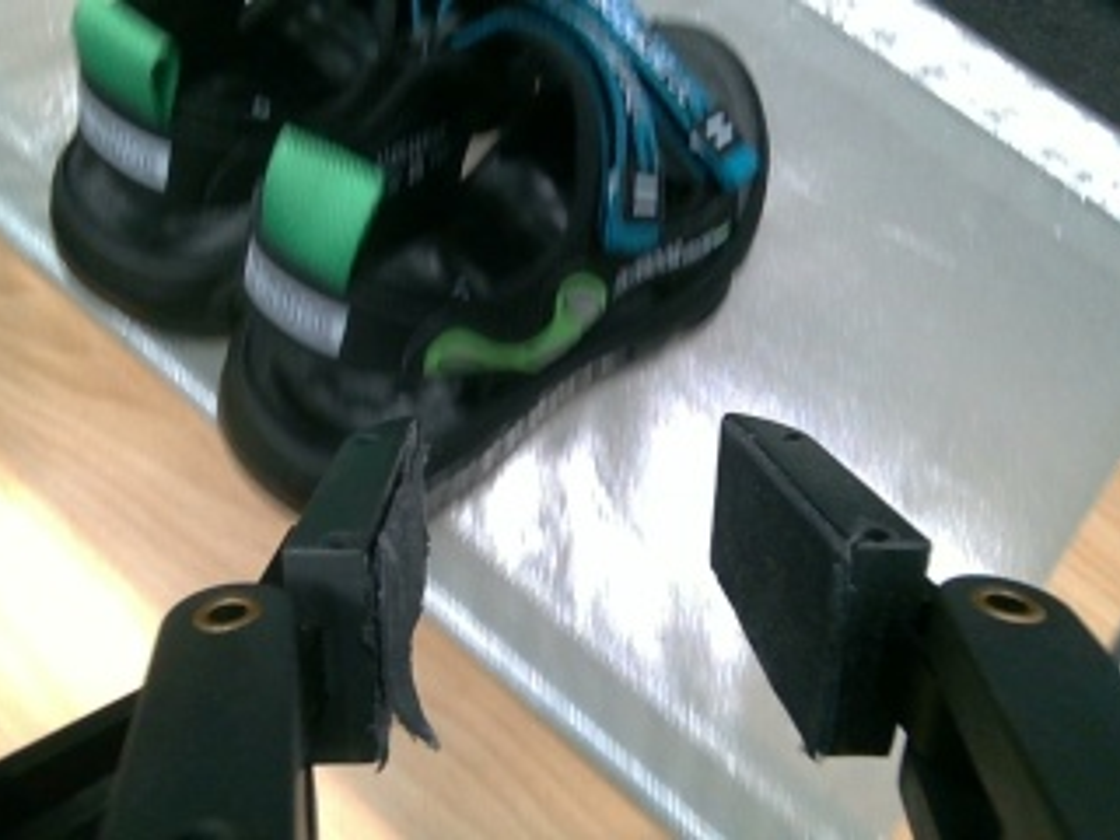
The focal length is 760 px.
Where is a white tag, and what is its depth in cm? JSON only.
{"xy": [131, 148], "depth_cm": 15.5}
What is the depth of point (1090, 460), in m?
0.23
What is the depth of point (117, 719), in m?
0.07
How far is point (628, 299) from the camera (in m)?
0.20
